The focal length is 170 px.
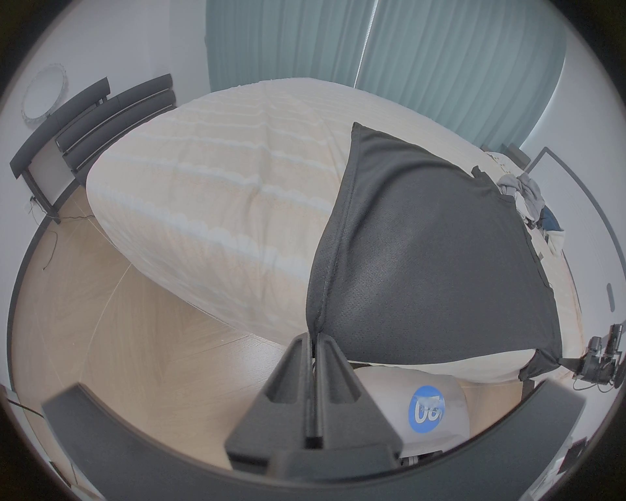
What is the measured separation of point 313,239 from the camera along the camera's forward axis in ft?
0.508

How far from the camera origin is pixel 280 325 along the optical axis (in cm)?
17.0

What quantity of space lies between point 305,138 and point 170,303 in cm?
63.2

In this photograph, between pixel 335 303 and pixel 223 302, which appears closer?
pixel 335 303

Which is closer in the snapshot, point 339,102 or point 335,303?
point 335,303

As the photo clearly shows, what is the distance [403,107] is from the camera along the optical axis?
82.3 centimetres

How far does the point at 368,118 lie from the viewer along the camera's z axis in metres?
0.398

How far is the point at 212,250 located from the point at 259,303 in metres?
0.068

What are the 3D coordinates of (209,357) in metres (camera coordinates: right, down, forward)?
(-0.307, 0.319, 0.402)

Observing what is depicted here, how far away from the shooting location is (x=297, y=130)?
10.62 inches

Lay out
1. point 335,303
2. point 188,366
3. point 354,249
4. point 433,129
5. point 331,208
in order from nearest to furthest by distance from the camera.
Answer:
point 335,303, point 354,249, point 331,208, point 188,366, point 433,129

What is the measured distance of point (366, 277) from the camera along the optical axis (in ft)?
0.465

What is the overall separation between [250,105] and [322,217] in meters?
0.407

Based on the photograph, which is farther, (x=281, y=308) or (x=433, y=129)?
(x=433, y=129)

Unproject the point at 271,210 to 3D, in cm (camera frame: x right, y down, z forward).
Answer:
(-4.2, -4.0, 16.5)

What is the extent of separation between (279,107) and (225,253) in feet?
1.343

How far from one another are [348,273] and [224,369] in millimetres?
504

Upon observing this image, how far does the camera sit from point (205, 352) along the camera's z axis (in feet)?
1.338

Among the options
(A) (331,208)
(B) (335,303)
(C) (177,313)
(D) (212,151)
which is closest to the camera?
(B) (335,303)

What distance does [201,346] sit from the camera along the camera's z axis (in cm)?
41.4

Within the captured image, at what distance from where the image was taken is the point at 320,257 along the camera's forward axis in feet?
0.451

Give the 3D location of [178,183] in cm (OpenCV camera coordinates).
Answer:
(-16.6, -8.2, 16.8)

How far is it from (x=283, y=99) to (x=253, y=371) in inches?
31.53
